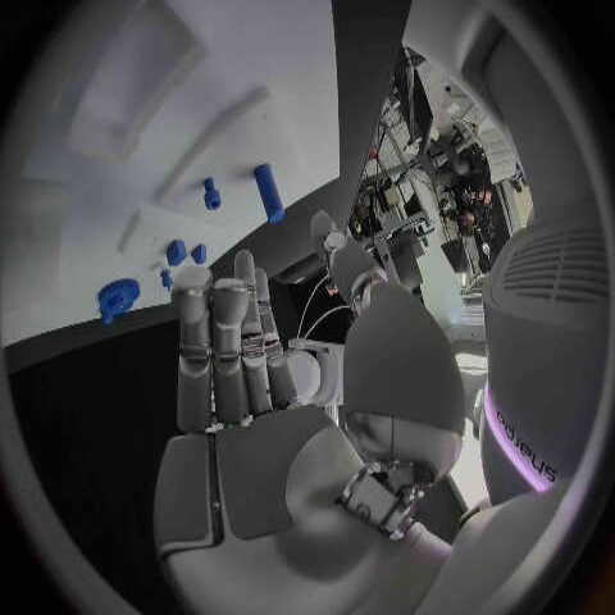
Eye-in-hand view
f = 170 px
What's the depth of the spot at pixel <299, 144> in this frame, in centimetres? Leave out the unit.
13.4
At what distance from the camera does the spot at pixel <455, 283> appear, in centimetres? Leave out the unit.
234.5
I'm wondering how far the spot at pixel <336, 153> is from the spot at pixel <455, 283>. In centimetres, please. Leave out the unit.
346.9
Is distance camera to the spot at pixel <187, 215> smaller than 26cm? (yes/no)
Yes
